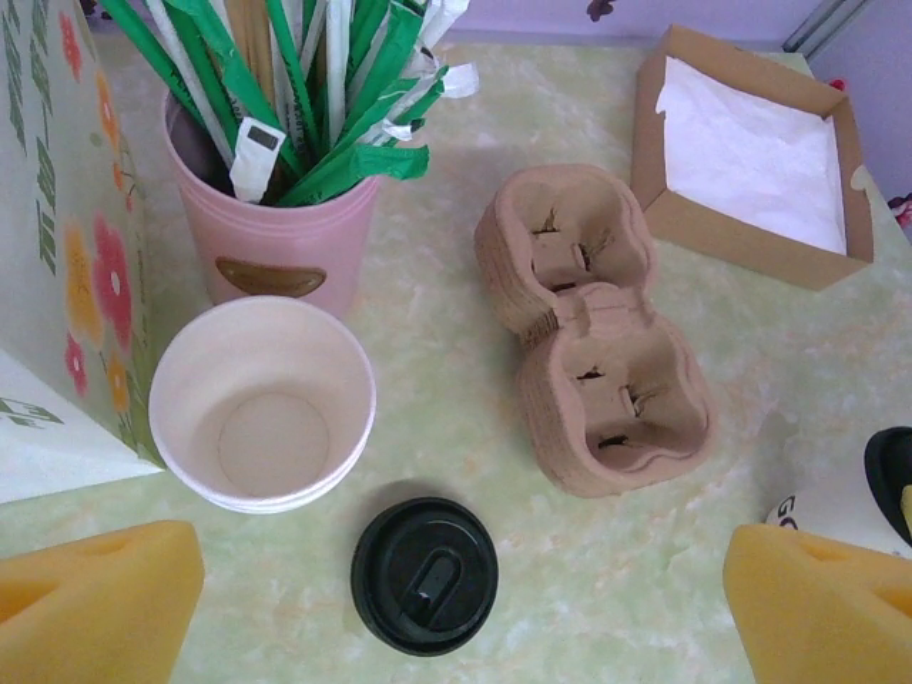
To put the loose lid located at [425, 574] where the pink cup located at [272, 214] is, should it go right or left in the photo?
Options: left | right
left
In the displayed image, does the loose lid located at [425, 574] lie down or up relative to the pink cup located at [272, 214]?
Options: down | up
down
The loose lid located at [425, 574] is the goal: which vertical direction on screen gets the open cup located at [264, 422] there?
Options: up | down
down
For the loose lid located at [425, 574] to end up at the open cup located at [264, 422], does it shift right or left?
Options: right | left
left
